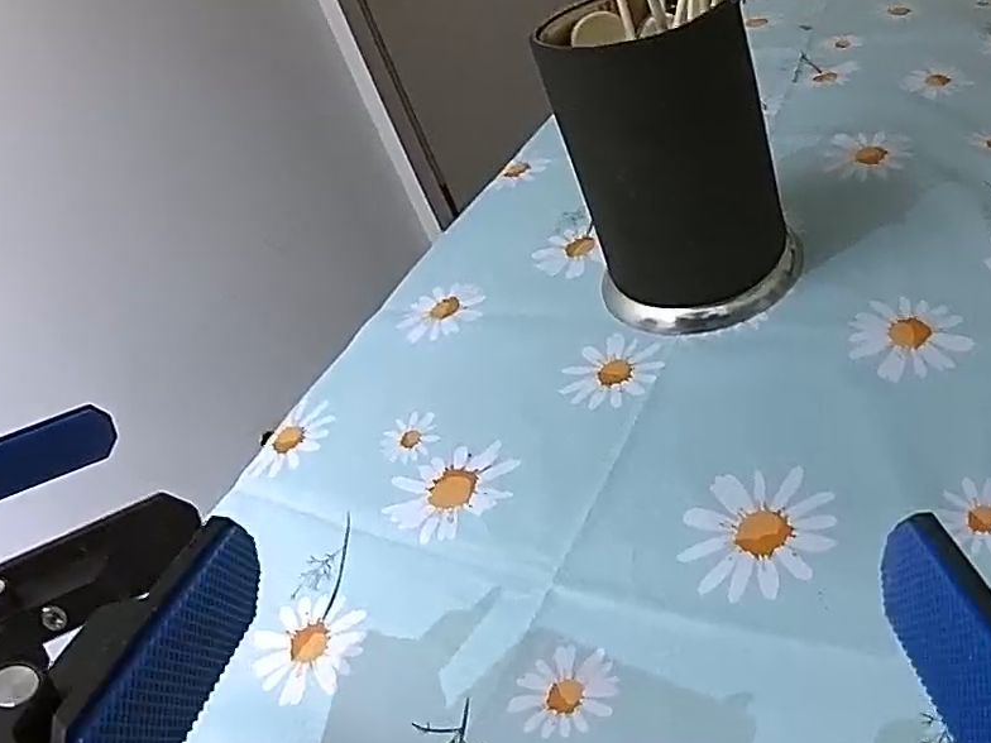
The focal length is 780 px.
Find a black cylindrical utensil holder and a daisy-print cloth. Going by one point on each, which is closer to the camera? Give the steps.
Black cylindrical utensil holder: at (661, 120), depth ≈ 35.3 cm
Daisy-print cloth: at (577, 685), depth ≈ 27.5 cm
Comparison: 27.5 < 35.3
Closer to the camera: daisy-print cloth
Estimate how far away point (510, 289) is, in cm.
50.6
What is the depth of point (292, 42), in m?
1.691
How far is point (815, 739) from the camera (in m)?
0.228
